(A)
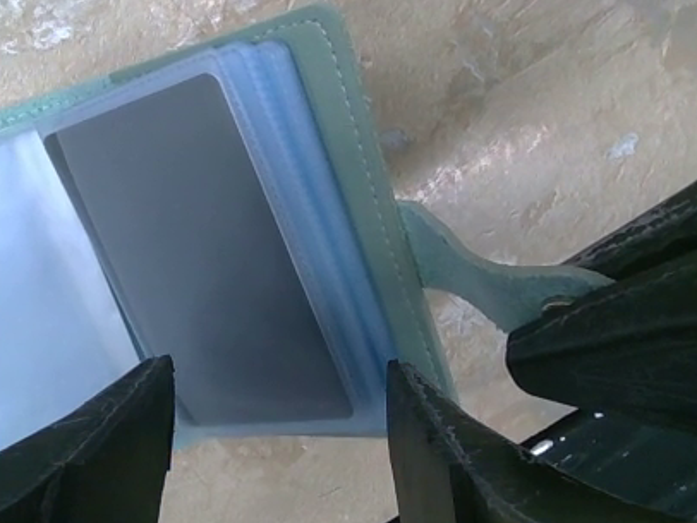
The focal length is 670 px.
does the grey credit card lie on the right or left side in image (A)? Left.
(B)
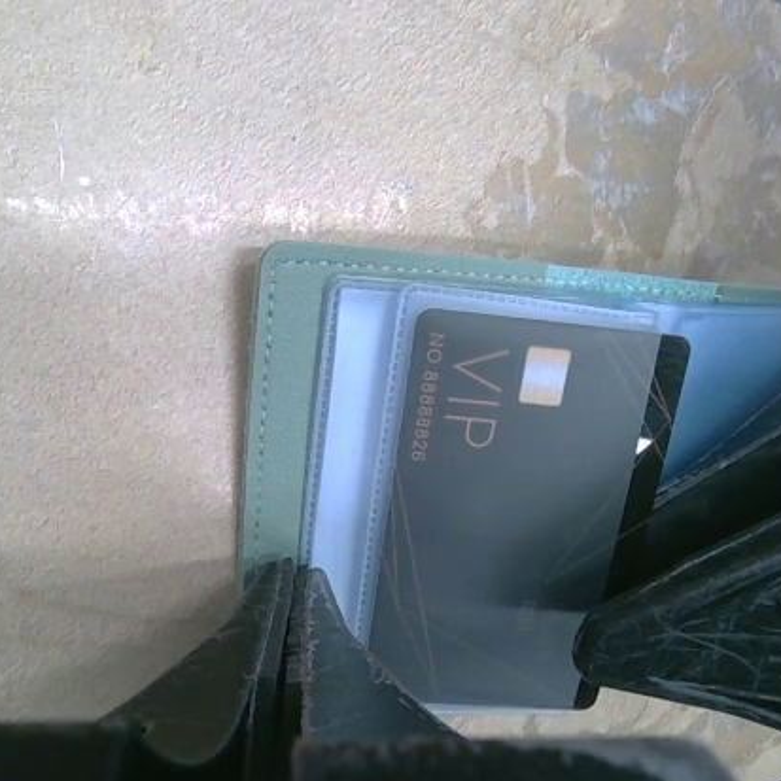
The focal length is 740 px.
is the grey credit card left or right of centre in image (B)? Right.
